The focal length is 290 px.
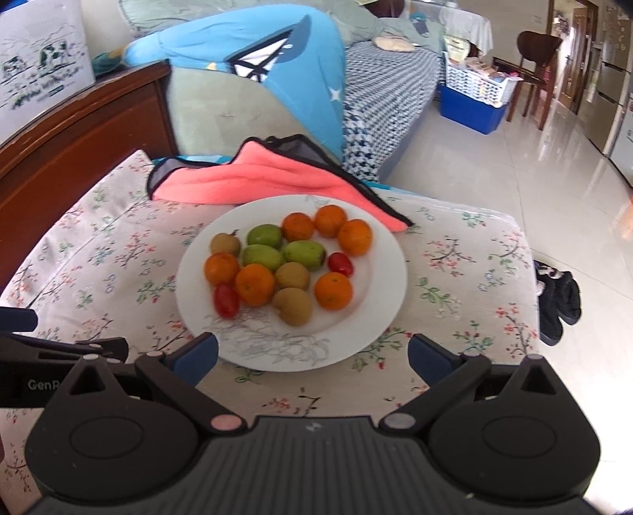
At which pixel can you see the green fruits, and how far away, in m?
(263, 256), 0.244 m

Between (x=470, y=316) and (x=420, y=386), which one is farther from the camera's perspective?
(x=470, y=316)

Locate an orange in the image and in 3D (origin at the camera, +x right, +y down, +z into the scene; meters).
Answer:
[333,290], at (0.016, 0.018, 0.222)

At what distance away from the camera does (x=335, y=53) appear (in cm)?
29.8

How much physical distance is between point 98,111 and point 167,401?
1.468 ft

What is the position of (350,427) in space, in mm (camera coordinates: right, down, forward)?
(8, 34, 55)

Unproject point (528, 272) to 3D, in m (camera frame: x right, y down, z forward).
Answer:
(0.243, 0.006, 0.266)

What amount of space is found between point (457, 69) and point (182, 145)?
1.497 metres

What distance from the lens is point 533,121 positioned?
1.684m

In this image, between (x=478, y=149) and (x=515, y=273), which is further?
(x=478, y=149)

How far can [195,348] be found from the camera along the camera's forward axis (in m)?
0.107

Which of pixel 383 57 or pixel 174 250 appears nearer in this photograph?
pixel 174 250

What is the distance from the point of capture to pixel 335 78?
32.2cm

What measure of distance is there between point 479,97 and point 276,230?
158.4cm

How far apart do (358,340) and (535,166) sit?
1.568 metres

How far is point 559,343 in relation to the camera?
0.518m

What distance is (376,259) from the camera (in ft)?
0.864

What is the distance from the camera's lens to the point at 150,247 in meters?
0.297

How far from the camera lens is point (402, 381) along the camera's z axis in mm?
198
